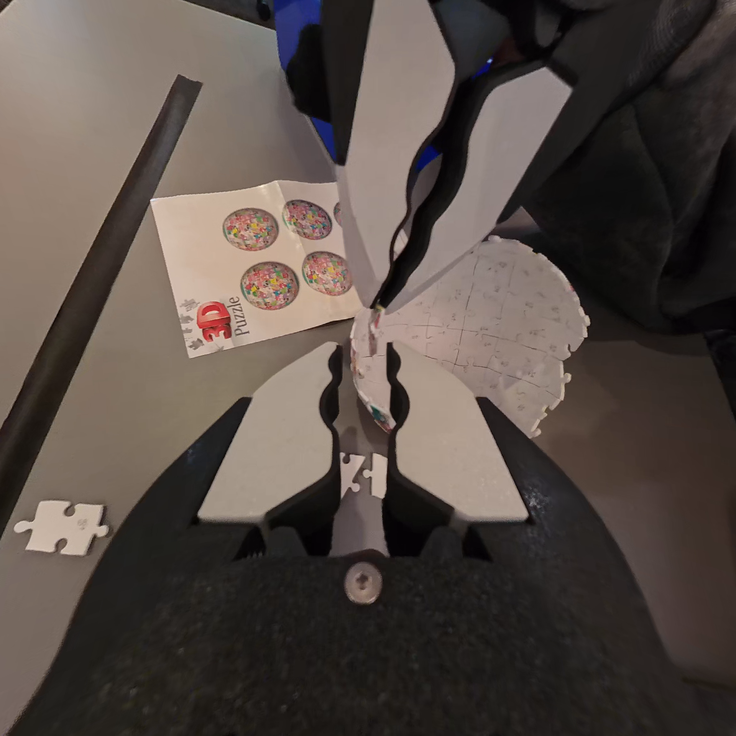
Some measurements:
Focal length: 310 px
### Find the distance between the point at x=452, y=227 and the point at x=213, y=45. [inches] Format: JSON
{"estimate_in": 16.8}

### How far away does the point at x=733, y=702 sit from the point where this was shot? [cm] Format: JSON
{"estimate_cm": 21.5}

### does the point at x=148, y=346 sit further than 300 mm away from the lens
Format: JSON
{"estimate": false}

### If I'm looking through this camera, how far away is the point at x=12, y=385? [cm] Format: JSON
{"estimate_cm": 18.8}

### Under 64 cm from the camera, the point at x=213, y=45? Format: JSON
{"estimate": true}

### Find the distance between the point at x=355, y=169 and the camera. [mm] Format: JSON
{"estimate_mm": 99}

